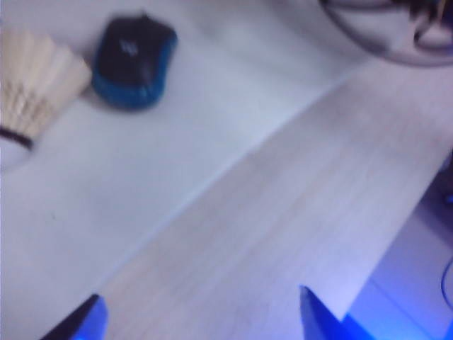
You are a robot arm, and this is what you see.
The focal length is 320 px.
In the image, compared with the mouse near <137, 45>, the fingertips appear lower.
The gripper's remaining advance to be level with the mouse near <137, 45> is 189 millimeters.
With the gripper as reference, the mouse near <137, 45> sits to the left.
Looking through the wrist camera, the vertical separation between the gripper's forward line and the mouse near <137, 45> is 44 millimeters up.
